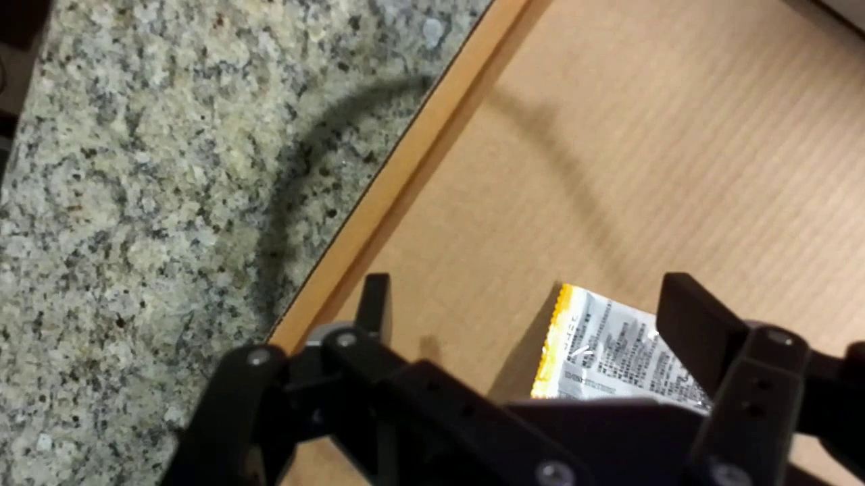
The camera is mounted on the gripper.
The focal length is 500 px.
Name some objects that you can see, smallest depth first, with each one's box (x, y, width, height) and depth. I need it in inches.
- brown cardboard box: [353, 0, 512, 399]; 8.9 in
- white snack packet: [532, 284, 179, 130]; 9.4 in

